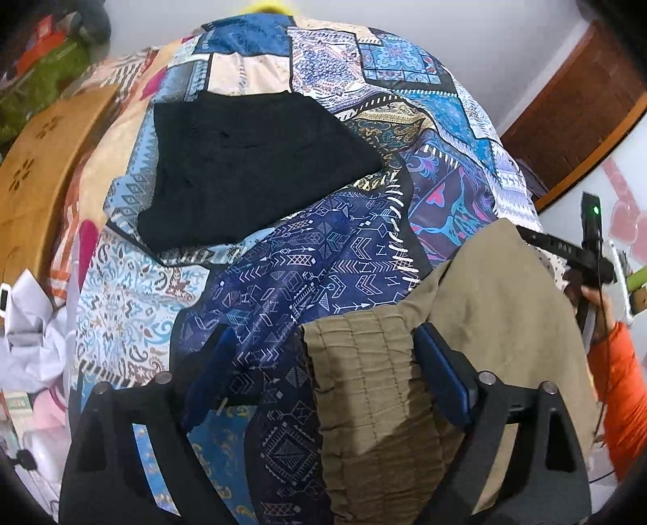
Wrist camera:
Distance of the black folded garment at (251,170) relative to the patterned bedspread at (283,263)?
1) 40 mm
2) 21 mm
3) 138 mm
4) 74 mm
3
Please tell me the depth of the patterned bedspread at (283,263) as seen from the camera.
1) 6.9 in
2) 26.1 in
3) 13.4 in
1
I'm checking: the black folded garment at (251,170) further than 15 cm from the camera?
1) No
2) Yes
2
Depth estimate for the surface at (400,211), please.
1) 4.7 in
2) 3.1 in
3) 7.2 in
3
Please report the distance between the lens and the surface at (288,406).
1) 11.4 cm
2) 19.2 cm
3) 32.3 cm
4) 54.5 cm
1
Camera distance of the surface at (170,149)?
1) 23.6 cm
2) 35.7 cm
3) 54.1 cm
1
